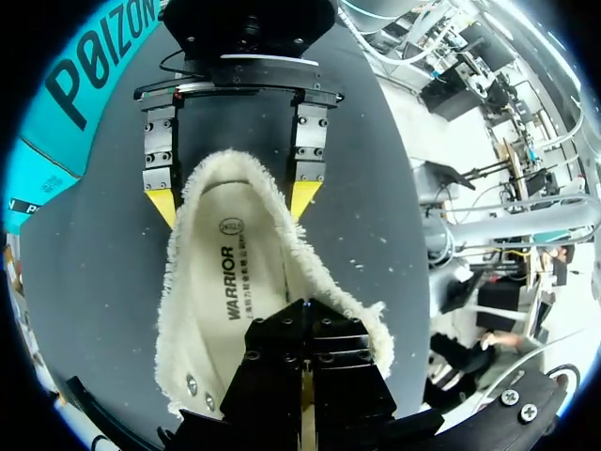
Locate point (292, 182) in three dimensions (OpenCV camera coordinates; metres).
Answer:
(-0.009, -0.031, 0.127)

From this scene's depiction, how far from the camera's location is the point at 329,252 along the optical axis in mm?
172

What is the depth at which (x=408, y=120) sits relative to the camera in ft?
4.431

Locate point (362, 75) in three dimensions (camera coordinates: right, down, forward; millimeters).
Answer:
(87, -240, 228)

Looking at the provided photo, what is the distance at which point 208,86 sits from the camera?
84 mm

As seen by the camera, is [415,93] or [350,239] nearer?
[350,239]

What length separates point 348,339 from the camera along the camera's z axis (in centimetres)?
7.1

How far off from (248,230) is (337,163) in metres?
0.111

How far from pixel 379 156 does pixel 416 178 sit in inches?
30.58

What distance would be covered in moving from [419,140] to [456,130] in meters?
1.151

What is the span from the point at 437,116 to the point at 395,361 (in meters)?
2.427

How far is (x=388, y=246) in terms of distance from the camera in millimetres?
195

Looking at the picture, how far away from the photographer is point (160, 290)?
0.405 feet

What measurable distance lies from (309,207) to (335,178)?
4.1 cm

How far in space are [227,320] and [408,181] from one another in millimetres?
241

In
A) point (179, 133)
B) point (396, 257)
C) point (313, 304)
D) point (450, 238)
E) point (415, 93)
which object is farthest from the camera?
point (415, 93)

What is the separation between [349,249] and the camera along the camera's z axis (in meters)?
0.179

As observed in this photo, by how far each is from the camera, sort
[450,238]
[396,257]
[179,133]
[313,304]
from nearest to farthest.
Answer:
1. [313,304]
2. [179,133]
3. [396,257]
4. [450,238]

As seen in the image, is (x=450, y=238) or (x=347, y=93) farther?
(x=450, y=238)

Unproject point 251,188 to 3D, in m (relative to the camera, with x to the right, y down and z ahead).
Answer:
(-0.038, -0.029, 0.130)

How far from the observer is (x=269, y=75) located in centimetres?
8.5

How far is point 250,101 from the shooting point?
165mm

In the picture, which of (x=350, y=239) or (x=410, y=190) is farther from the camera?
(x=410, y=190)
